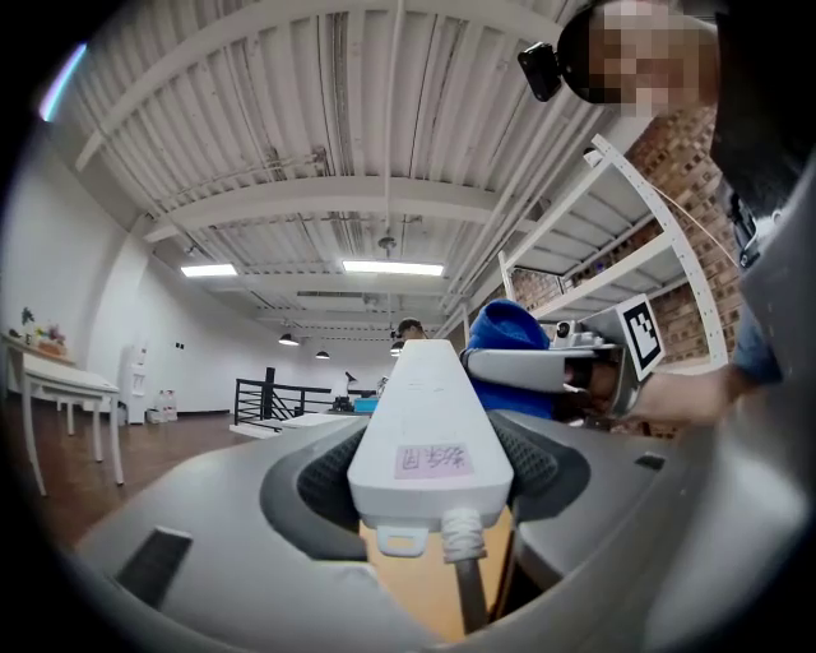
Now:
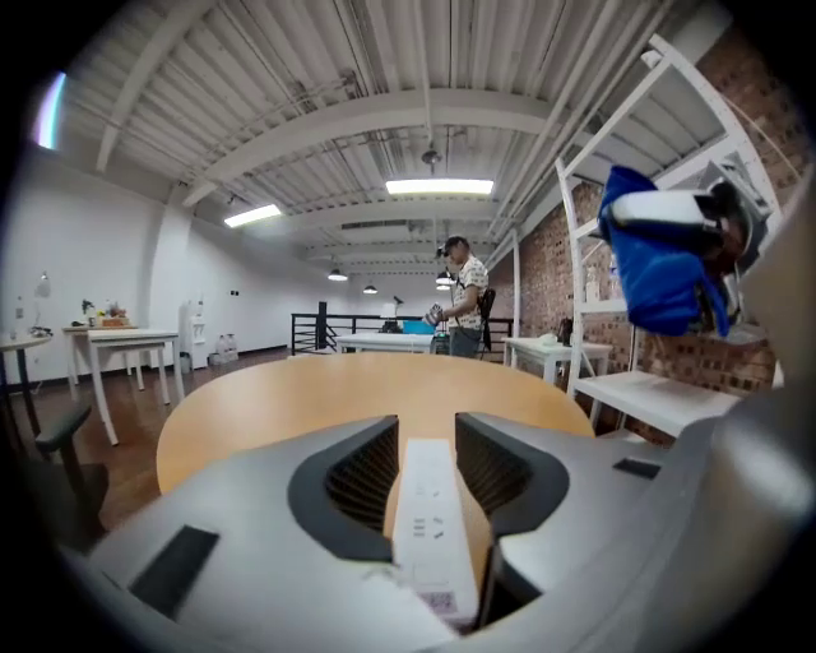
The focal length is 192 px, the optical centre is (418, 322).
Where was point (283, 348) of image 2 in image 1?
[226, 414]
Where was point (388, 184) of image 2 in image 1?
[345, 263]
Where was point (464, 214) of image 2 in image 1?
[417, 290]
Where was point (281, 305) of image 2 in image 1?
[226, 366]
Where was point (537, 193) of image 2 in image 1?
[483, 272]
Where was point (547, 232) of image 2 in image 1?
hidden
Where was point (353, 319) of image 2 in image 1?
[302, 391]
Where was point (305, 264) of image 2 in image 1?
[256, 325]
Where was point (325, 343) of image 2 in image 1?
[271, 414]
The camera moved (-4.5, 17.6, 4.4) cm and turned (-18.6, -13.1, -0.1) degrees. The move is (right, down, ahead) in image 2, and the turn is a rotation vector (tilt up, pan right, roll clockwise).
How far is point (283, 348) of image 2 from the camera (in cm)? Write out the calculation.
Match in image 1: (226, 414)
Lens distortion: too large to triangulate
Depth by eye ≈ 385.0 cm
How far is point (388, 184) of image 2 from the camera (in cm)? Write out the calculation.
Match in image 1: (345, 263)
Lens distortion: too large to triangulate
Depth by eye ≈ 179.5 cm
